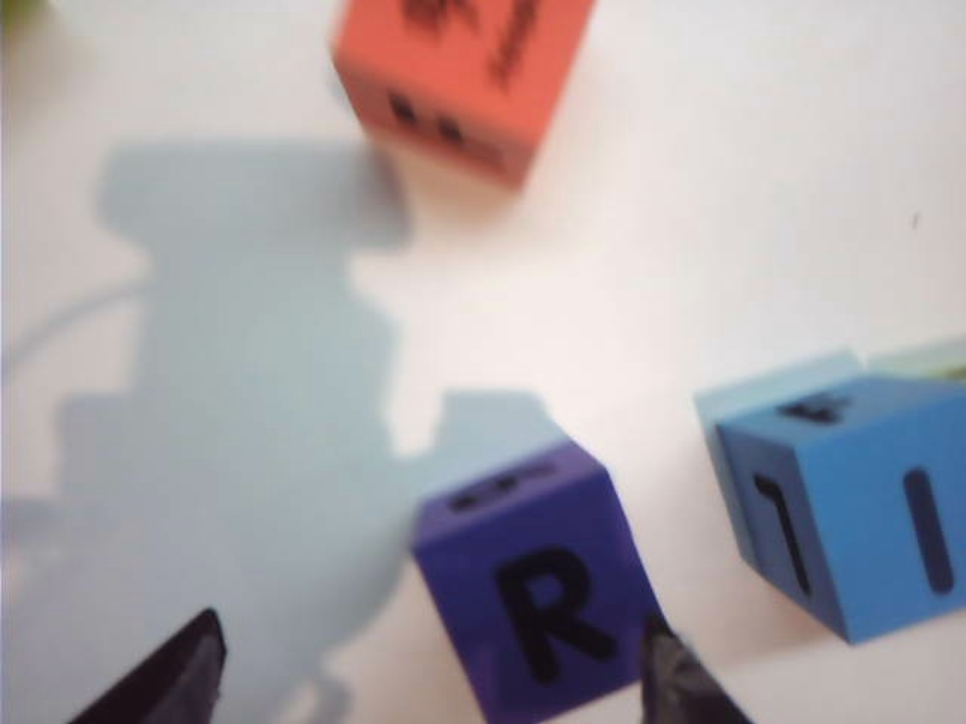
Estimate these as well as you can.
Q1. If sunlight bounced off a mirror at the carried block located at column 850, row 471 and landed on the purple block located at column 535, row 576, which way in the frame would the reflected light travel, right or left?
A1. Left

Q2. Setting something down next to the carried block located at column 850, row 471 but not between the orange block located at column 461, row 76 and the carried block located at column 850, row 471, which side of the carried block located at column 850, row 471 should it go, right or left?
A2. Right

